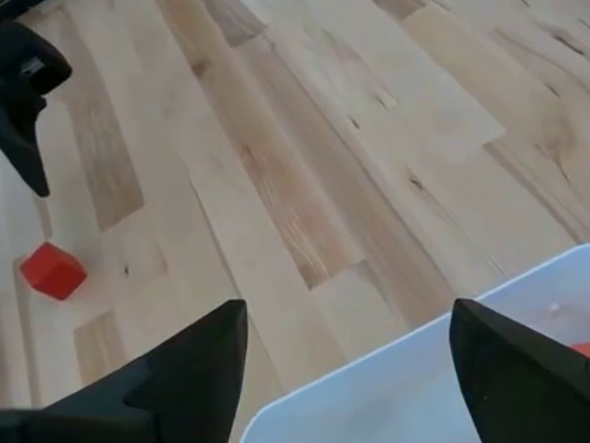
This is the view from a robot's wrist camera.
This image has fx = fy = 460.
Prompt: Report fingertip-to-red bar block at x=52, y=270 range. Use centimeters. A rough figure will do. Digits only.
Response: 32

